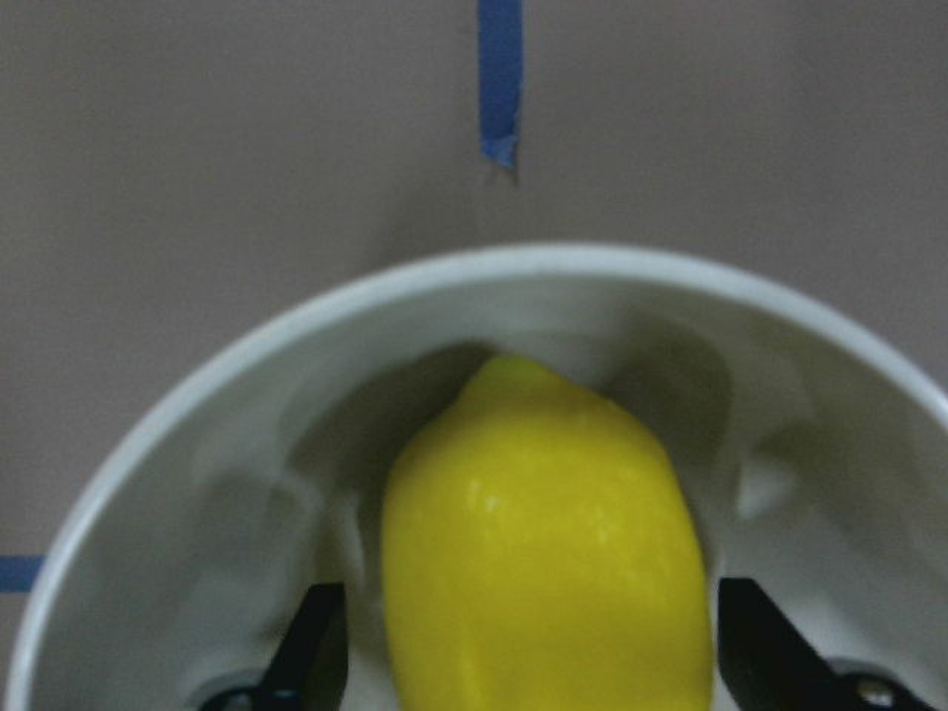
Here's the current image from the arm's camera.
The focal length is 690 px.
- How far does the lemon at pixel 544,571 sit from the gripper fingertips in centimeters?
- 5.7 centimetres
